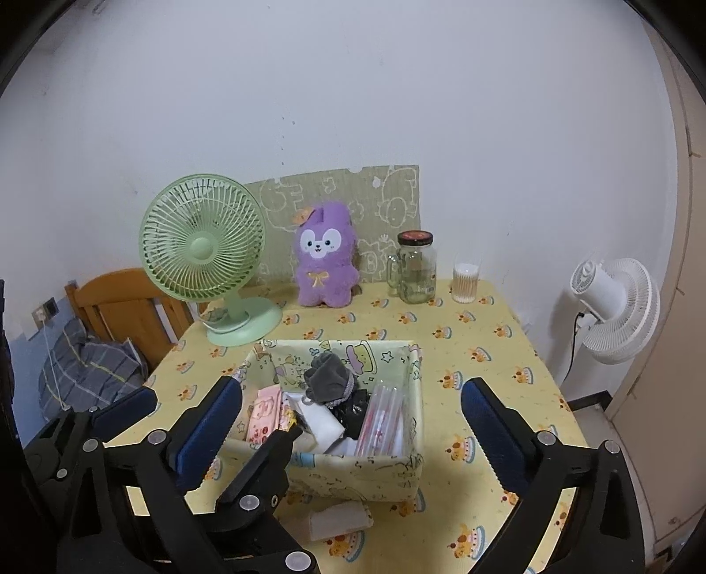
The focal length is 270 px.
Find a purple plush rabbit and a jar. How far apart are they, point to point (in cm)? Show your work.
Purple plush rabbit: pixel (324, 243), depth ≈ 55.1 cm
Jar: pixel (413, 266), depth ≈ 52.3 cm
Difference across the image ≈ 18.3 cm
Depth difference = 55.1 − 52.3 = 2.8 cm
Distance = √(difference across the image² + depth difference²) = √(18.3² + 2.8²) = 18.5 cm
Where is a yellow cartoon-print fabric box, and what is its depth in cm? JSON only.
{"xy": [391, 479], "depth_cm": 18.5}
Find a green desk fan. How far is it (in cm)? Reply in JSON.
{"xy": [202, 232], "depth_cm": 35.3}
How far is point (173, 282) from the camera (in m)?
0.375
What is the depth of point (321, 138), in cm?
51.9
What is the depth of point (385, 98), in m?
0.463
